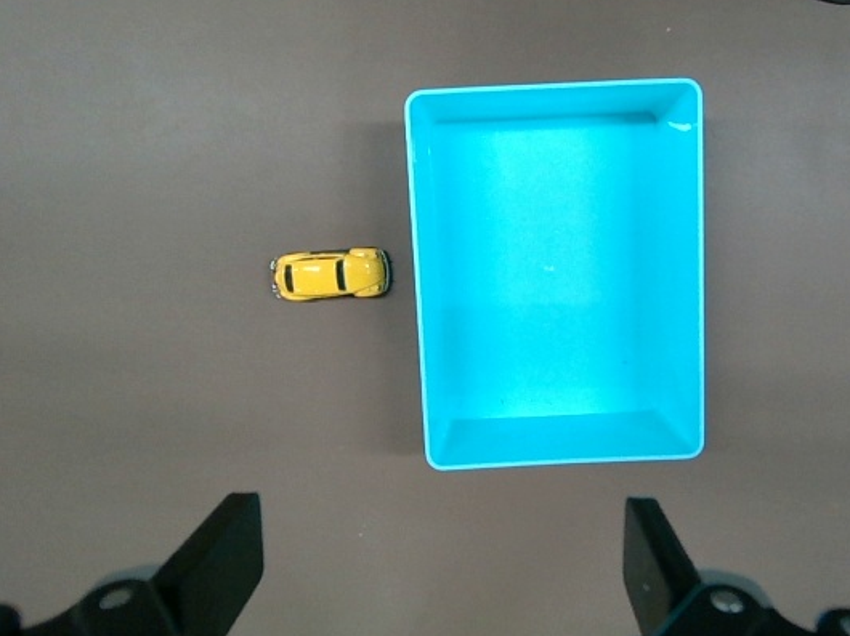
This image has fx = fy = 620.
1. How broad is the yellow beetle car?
4.2 centimeters
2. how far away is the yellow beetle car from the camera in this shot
58.2 centimeters
